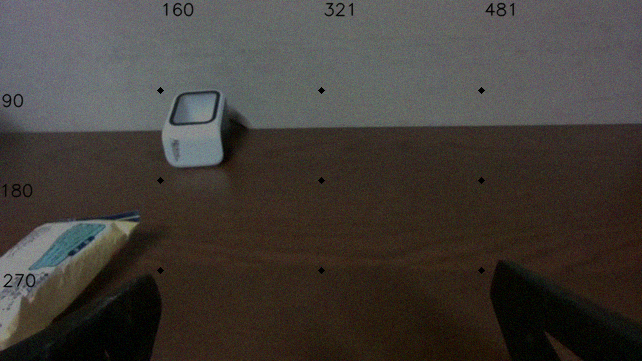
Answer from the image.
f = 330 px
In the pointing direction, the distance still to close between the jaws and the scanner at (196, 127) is 15.1 inches.
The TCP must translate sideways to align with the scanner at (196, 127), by 7.0 inches to the left.
